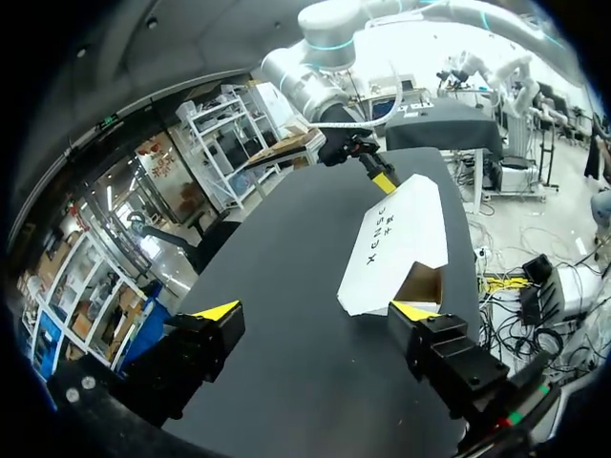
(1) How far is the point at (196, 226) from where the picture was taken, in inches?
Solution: Depth: 65.1 inches.
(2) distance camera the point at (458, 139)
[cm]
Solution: The camera is 84.4 centimeters from the point at (458, 139).
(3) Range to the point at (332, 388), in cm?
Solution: Its depth is about 21.5 centimeters.
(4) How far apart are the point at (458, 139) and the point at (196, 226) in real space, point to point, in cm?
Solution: That's roughly 215.6 centimeters.
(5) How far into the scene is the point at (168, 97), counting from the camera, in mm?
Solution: I'd estimate 2101 millimeters.
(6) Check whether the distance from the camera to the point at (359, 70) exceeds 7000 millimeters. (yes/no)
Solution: no
